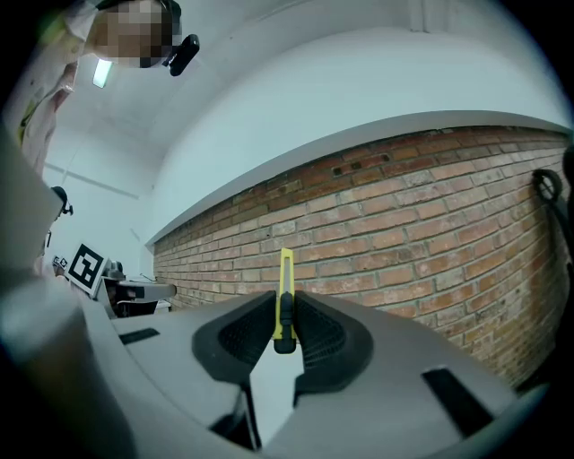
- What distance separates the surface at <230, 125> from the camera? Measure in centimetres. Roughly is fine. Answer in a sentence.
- From the lens, the surface at <230, 125> is about 70 cm away.
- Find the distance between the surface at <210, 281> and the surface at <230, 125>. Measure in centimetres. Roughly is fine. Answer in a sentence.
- The vector from the surface at <210, 281> to the surface at <230, 125> has a length of 95 cm.
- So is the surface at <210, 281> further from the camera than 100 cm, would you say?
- no
